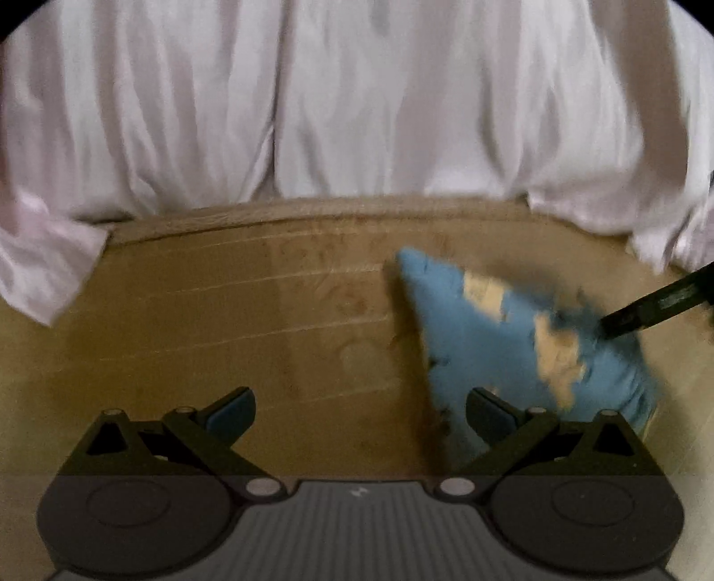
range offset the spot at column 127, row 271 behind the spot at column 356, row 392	1.9 inches
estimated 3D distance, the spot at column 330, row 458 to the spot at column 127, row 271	10.4 inches
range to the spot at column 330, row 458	7.4 inches
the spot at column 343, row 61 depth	11.3 inches
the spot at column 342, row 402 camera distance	8.6 inches
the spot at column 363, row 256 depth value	13.1 inches
